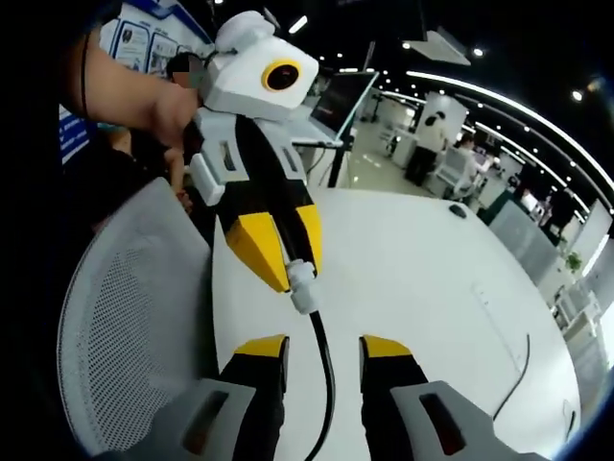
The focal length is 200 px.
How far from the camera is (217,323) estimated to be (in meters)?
0.247

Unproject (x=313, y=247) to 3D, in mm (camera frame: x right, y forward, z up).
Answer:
(-2, 129, -5)

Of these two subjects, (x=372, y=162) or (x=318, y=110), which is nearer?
(x=318, y=110)

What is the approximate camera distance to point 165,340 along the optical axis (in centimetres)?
17.5

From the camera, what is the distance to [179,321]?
0.703ft

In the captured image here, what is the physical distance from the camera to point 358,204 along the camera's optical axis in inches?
23.31

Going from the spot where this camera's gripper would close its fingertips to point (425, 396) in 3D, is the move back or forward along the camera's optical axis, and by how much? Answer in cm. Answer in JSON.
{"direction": "back", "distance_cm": 8.0}

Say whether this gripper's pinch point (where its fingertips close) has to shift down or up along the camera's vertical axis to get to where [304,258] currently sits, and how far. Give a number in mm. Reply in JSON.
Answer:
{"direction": "up", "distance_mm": 50}

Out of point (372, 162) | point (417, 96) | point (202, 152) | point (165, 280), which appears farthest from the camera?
point (417, 96)

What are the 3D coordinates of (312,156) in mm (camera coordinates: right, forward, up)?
(-45, 2041, 887)

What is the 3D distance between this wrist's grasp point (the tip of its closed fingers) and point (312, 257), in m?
0.051

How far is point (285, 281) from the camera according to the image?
0.110 m

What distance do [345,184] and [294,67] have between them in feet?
8.402

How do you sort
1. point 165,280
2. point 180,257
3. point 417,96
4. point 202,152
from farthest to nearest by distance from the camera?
1. point 417,96
2. point 180,257
3. point 165,280
4. point 202,152

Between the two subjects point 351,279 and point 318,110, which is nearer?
point 351,279

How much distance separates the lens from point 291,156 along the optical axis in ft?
0.476

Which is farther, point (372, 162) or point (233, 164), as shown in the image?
point (372, 162)

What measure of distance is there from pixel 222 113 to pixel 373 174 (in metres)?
3.373

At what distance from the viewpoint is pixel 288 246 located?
13.1 centimetres

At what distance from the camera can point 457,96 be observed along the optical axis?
11.501 feet

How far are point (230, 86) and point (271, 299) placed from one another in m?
0.283

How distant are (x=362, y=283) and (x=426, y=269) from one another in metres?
0.194

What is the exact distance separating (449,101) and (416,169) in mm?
3347

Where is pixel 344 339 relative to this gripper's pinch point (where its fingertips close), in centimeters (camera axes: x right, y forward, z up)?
(3.8, 14.9, -8.7)

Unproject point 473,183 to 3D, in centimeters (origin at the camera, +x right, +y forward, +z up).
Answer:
(247.5, 241.2, 87.3)

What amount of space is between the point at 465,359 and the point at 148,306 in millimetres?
520

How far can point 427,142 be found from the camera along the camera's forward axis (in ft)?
9.102
